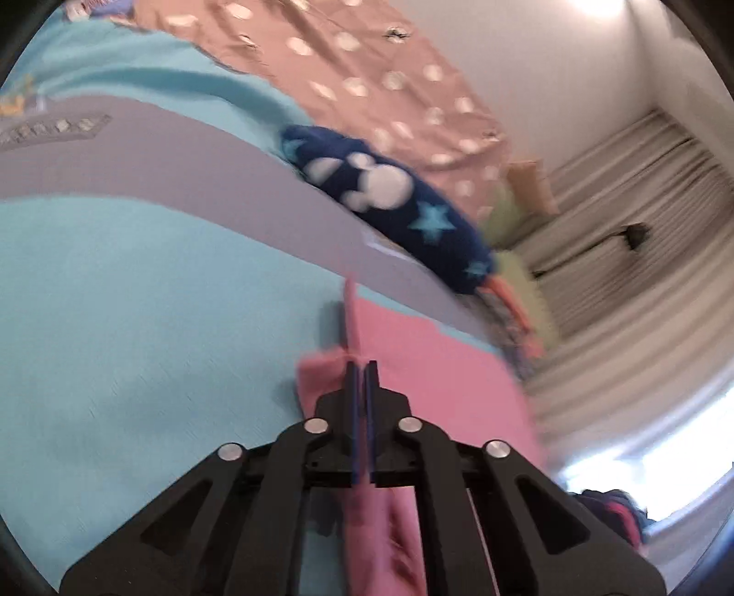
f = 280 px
does the spot at (544, 390) exceed 2 m in distance from the camera
Answer in JSON. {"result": false}
does the spot at (478, 427) exceed 0.28 m in distance from the camera
Answer in JSON. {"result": false}
does the spot at (437, 107) exceed 0.4 m in distance from the camera
Answer in JSON. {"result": true}
does the spot at (553, 295) exceed 3 m in distance from the camera
Answer in JSON. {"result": false}
does the spot at (478, 405) exceed 0.16 m in distance from the camera
Answer in JSON. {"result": true}
